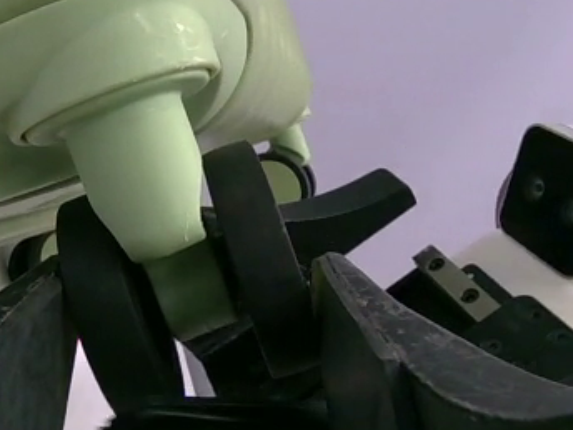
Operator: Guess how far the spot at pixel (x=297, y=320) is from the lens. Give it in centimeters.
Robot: 13
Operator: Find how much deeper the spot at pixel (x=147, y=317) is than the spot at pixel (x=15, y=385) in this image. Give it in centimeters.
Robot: 3
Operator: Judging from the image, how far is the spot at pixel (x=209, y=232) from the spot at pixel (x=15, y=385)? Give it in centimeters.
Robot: 5
